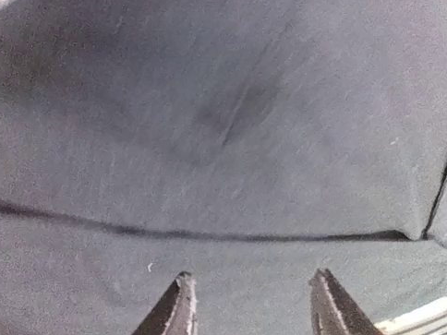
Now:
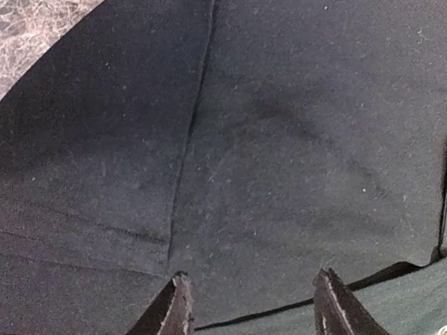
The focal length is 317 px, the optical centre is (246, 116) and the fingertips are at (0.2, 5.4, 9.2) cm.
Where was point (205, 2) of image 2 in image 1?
out of view
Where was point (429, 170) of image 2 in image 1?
[438, 152]
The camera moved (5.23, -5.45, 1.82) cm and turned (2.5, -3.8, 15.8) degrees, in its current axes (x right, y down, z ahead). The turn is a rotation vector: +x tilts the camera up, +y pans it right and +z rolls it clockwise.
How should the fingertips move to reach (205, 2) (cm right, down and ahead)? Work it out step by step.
In image 1: out of view, so can't triangulate
Depth by eye: about 17.8 cm
Right of the camera: about -2.4 cm
Down from the camera: about -6.7 cm
From the fingertips = (right, down, depth) - fingertips = (-2.4, -6.7, 17.8) - (0.2, 5.4, 9.2) = (-2.6, -12.1, 8.6) cm
Would closing now pinch that exact spot? no
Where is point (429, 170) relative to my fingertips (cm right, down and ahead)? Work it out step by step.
In image 1: (438, 152)
Lens distortion: too large to triangulate
Depth by eye: about 24.2 cm
Right of the camera: about 16.0 cm
Down from the camera: about 4.7 cm
From the fingertips = (right, down, depth) - fingertips = (16.0, 4.7, 24.2) - (0.2, 5.4, 9.2) = (15.8, -0.7, 15.0) cm
Would closing now pinch that exact spot? no
